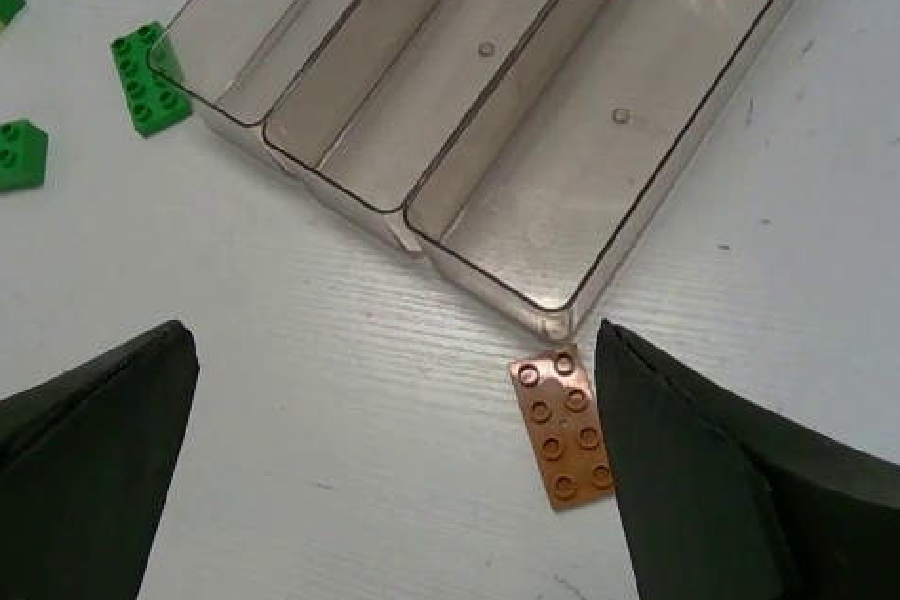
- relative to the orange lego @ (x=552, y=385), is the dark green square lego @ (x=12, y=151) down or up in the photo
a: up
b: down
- a
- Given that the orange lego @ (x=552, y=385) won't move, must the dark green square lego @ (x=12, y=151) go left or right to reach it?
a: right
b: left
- a
